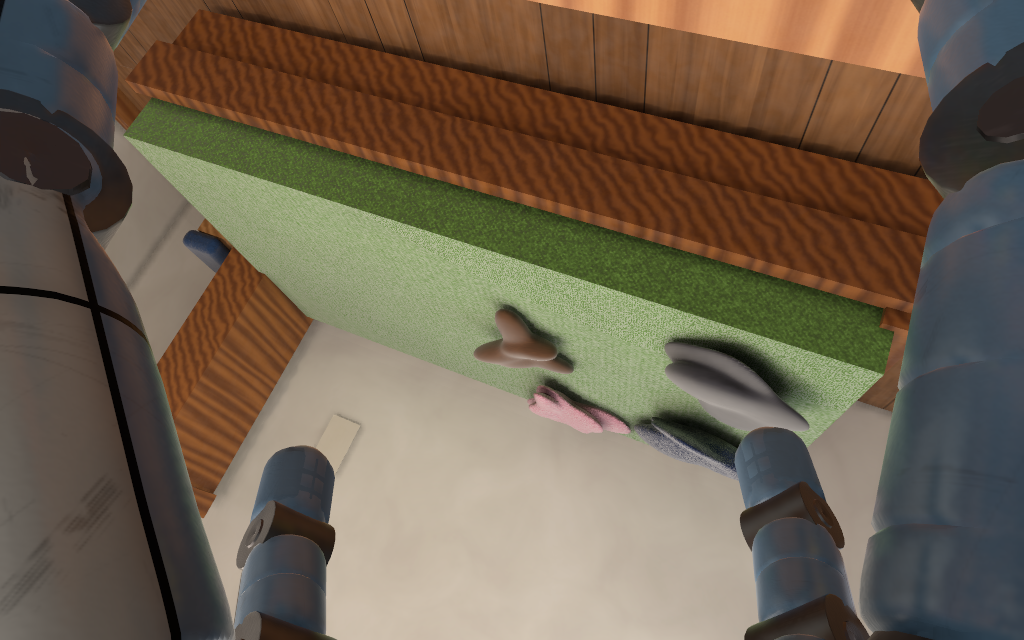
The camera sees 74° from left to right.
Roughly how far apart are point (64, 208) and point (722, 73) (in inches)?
65.12

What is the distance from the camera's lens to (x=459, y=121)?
1.709 metres

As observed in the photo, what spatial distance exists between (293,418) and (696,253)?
2137 millimetres

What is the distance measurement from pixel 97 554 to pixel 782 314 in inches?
60.00

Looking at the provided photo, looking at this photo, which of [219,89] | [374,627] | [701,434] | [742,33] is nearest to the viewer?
[742,33]

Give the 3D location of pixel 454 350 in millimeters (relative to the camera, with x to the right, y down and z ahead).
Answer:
(-214, 114, 2523)

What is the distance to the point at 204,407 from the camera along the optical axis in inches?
101.91

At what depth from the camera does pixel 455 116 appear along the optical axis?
1.757 m

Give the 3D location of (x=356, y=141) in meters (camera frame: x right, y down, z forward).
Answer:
(-0.397, -0.455, 1.729)

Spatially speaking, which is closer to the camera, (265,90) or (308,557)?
(308,557)

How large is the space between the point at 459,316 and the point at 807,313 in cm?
106.1

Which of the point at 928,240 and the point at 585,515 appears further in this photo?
the point at 585,515

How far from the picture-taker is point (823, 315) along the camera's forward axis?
4.693ft

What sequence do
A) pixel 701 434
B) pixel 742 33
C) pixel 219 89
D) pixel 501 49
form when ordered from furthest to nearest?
pixel 701 434, pixel 219 89, pixel 501 49, pixel 742 33

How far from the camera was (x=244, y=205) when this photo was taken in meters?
2.046

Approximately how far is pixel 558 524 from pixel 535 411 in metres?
0.544

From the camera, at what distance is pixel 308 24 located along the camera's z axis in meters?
2.004

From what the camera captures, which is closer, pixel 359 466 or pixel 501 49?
pixel 501 49

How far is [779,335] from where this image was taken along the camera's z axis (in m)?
1.426

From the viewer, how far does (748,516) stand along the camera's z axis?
157 mm

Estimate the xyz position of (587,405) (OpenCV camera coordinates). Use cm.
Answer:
(26.6, 30.2, 239.1)

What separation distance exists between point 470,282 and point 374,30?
76.4cm

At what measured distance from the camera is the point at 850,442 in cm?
265.8
